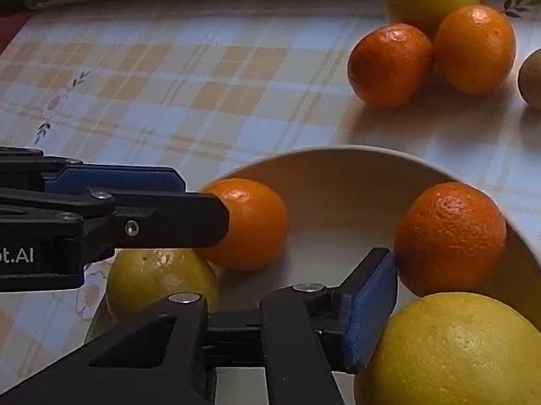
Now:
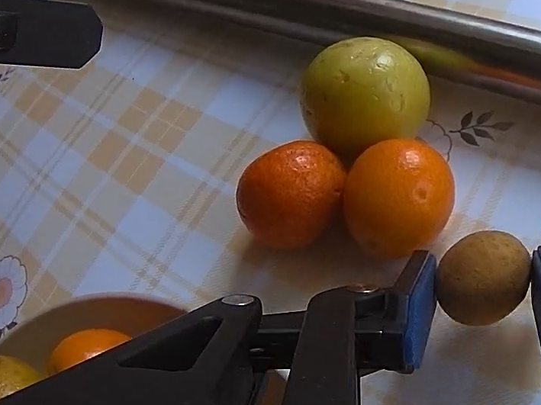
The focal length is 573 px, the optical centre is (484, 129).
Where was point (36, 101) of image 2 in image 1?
[121, 86]
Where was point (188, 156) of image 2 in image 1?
[286, 79]
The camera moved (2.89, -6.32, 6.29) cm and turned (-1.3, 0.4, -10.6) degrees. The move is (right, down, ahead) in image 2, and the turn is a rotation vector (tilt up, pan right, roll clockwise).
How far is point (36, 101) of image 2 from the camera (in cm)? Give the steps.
Match in image 1: (121, 86)
Lens distortion: too large to triangulate
Depth: about 25.6 cm
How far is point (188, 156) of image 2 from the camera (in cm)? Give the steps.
Match in image 1: (286, 79)
Lens distortion: too large to triangulate
Depth: about 22.1 cm
